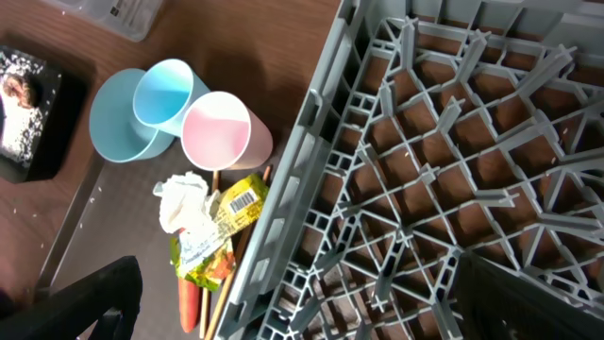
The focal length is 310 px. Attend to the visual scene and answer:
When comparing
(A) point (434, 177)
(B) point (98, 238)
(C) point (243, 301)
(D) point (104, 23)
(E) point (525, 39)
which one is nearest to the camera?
(A) point (434, 177)

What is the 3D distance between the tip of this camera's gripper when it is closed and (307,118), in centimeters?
18.6

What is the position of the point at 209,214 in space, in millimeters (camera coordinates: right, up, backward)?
(-96, -49, -325)

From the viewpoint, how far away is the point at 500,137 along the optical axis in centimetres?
27.2

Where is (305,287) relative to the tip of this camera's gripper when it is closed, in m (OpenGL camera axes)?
(0.007, -0.088, -0.220)

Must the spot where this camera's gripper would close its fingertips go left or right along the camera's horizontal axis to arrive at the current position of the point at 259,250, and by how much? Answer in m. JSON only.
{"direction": "left", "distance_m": 0.033}

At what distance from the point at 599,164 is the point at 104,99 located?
50.8 cm

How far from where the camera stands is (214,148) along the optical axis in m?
0.317

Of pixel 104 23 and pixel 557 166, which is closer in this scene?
pixel 557 166

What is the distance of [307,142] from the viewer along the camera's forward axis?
26.7cm

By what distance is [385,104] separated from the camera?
0.283 metres

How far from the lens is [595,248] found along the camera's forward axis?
252 mm

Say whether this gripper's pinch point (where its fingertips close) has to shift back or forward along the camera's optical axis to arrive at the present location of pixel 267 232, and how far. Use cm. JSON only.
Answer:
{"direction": "forward", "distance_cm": 16.5}

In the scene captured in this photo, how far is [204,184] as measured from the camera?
0.364 metres

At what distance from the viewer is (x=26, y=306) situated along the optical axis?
1.527ft

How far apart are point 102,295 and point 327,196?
271mm

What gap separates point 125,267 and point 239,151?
10.33 inches

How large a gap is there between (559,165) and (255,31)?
1.160 ft

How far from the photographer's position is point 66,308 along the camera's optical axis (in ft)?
0.213

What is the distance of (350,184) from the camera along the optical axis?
12.89 inches

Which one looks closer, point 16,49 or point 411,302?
point 411,302

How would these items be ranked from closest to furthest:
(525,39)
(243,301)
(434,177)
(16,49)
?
(434,177) → (243,301) → (525,39) → (16,49)

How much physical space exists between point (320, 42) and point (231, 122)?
5.58 inches

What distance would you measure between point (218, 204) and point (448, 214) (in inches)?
9.23

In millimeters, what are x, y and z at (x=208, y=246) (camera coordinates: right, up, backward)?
(-94, -80, -316)

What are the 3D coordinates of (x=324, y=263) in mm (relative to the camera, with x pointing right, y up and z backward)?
(23, -85, -275)
